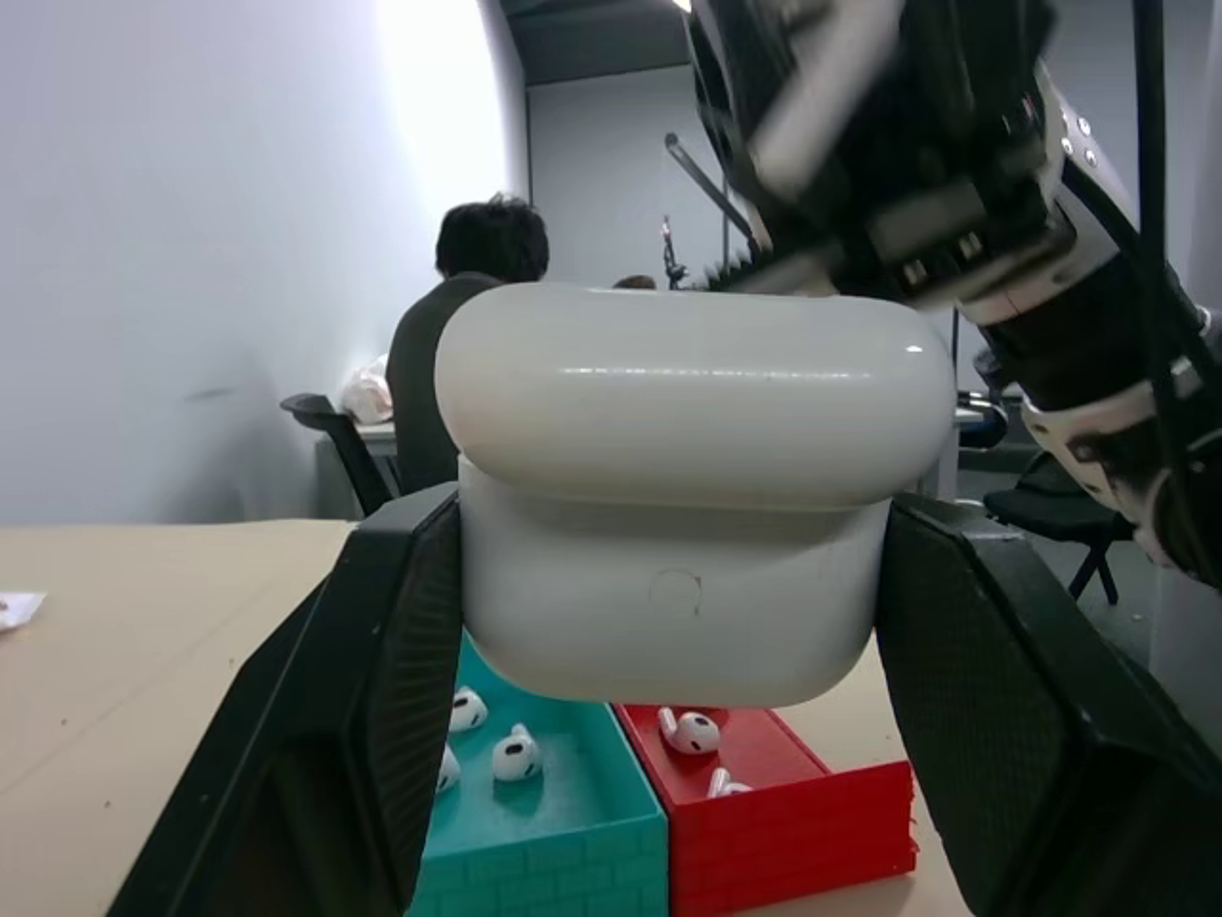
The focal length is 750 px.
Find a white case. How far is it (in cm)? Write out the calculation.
Pixel: (688, 518)
Edges: (459, 487), (888, 507)
Apparent size = √((888 − 459)² + (507 − 487)²) = 429 px
Physical size ≈ 5.0 cm
Distance = focal length × physical size ÷ apparent size = 750 × 5.0 ÷ 429 = 8.7 cm
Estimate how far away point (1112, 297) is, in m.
0.228
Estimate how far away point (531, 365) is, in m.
0.075
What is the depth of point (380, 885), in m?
0.066
